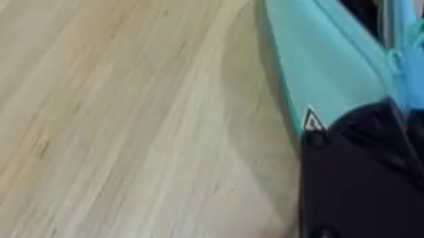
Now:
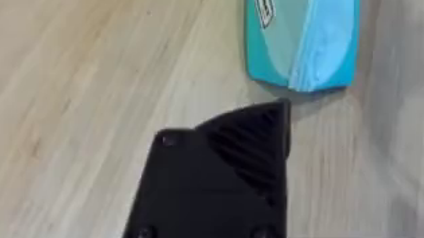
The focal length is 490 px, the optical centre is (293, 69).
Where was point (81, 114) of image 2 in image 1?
[92, 115]
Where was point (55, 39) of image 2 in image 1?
[70, 42]
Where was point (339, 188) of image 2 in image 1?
hidden
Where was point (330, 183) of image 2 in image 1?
hidden
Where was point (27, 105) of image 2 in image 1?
[38, 107]
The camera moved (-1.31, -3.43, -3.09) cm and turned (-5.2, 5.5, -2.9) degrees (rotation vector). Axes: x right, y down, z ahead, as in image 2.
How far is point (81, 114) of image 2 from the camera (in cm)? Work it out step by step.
In image 1: (92, 115)
Lens distortion: small
Corrected for the turn = (92, 115) rotated by (5.2, -5.5, 2.9) degrees = (34, 60)
Shift in y = 60 − 114 = -54 px
Pixels from centre = 60 − 69 = -9 px
Depth = (focal length × move down − pixels from centre × move ahead) / shift = (490 × (-3.43) − (-9) × (-3.09)) / (-54) = (-1680.7 − 27.81) / (-54) = -1708.51 / (-54) = 31.6 cm
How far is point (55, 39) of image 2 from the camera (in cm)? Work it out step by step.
In image 1: (70, 42)
Lens distortion: small
Corrected for the turn = (70, 42) rotated by (5.2, -5.5, 2.9) degrees = (11, -19)
Shift in y = -19 − 39 = -58 px
Pixels from centre = -19 − 69 = -88 px
Depth = (focal length × move down − pixels from centre × move ahead) / shift = (490 × (-3.43) − (-88) × (-3.09)) / (-58) = (-1680.7 − 271.92) / (-58) = -1952.62 / (-58) = 33.7 cm
